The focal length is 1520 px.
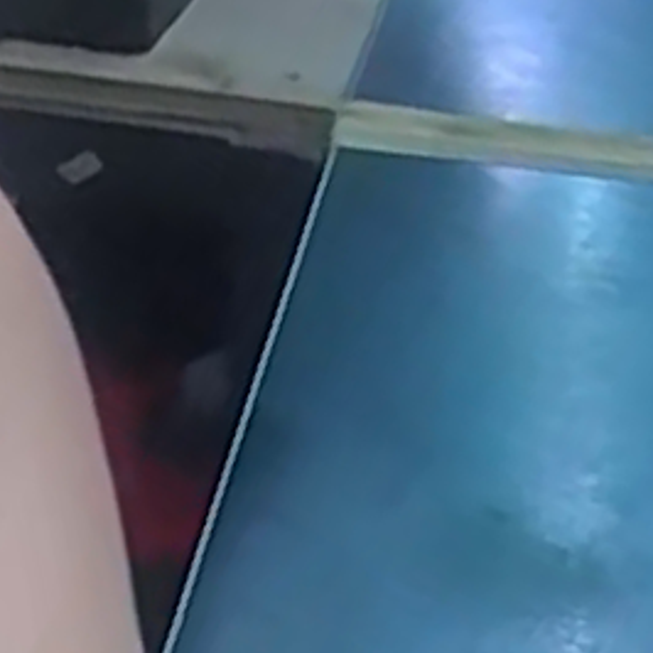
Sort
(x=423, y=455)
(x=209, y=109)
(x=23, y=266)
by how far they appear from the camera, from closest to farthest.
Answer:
(x=23, y=266) < (x=423, y=455) < (x=209, y=109)

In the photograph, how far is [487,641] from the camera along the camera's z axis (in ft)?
1.013

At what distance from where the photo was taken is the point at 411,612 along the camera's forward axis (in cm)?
31.6

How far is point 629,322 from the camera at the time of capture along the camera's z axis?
0.429 m

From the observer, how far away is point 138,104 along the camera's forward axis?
0.608m

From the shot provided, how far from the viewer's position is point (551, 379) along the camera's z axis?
1.330ft

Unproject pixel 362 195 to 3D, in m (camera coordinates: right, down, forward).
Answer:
(0.012, -0.043, 0.496)

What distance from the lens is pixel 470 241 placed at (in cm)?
47.5

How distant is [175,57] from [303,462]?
30.1 cm

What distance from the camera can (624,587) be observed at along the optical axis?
33.1cm

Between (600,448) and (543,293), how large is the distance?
8.3 cm

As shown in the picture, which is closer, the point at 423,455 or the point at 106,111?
the point at 423,455

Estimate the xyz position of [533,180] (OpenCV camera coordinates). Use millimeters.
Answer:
(72, -50, 521)

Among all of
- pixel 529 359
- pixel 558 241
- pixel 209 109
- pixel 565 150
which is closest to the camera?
pixel 529 359

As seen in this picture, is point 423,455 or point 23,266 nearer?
point 23,266

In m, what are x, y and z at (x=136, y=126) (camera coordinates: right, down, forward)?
(-0.075, -0.079, 0.603)

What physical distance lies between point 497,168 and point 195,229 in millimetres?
123

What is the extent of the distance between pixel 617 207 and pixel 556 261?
0.162ft

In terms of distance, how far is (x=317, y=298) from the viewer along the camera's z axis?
0.431 meters

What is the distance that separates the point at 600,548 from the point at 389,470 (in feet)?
0.178

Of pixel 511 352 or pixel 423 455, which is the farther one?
pixel 511 352

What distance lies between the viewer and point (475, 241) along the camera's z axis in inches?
18.68

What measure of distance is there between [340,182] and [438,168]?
0.122 ft
